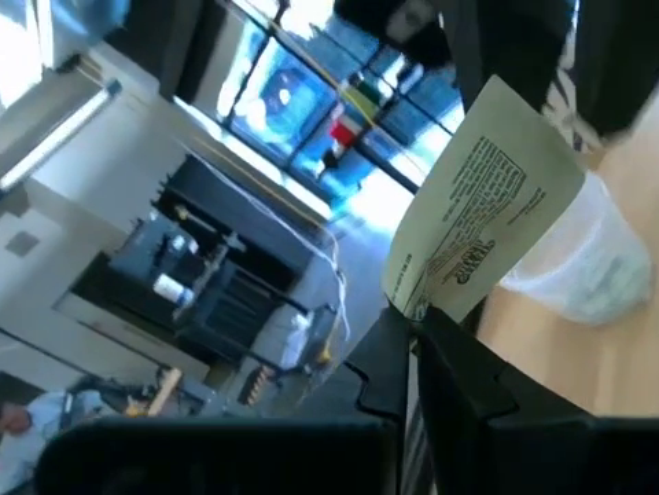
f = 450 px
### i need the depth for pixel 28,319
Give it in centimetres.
Somewhere near 382.0 centimetres.

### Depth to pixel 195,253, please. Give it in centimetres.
333.3 centimetres from the camera.

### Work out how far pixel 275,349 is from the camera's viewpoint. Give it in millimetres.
About 3748 millimetres.

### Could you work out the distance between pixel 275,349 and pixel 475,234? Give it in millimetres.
Somewhere around 3777 millimetres.

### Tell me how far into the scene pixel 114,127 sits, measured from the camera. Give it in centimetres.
Somewhere near 465.3 centimetres.

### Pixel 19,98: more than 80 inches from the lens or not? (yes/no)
yes

